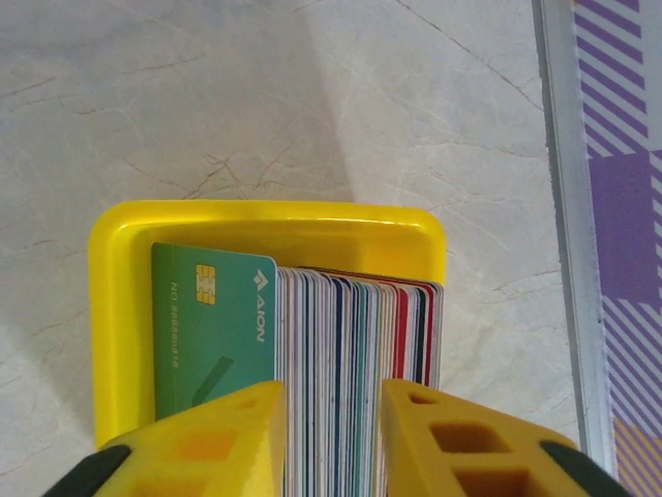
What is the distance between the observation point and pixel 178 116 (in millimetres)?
132

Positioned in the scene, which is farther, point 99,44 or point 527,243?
point 527,243

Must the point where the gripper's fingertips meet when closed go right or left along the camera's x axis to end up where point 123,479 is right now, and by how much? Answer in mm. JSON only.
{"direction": "left", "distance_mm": 30}

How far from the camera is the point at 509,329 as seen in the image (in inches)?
7.08

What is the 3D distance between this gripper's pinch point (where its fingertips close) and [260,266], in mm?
36

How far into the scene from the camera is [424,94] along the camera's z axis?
6.14 inches

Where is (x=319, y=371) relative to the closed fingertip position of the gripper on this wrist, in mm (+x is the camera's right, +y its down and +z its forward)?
(-3, -3, 14)

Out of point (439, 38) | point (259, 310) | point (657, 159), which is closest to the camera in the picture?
point (259, 310)

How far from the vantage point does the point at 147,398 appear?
126 mm

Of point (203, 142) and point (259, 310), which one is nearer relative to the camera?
point (259, 310)

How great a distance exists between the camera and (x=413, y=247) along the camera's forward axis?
0.157 metres

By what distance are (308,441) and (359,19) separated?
140 mm

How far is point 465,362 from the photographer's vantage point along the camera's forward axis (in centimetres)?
17.5

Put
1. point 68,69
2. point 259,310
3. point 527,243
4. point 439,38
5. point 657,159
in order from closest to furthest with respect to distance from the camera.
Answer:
1. point 259,310
2. point 68,69
3. point 439,38
4. point 527,243
5. point 657,159

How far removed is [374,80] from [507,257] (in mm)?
93

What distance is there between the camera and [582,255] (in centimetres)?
21.8

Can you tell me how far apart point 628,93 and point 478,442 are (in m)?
0.232

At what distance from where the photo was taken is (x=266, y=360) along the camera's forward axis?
101 mm

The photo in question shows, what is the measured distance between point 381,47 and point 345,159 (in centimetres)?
4.3

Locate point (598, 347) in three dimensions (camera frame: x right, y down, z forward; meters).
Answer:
(0.168, 0.060, 0.249)

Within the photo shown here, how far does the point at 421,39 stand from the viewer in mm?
153

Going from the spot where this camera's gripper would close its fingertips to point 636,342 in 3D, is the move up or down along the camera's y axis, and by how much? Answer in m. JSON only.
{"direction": "down", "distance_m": 0.022}

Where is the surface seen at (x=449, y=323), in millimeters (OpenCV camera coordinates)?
(52, 31, 170)

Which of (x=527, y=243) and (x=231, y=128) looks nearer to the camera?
(x=231, y=128)

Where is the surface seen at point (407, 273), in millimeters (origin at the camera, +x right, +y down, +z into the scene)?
(31, 9, 158)

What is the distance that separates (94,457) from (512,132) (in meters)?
0.176

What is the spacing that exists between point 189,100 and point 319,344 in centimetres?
8.9
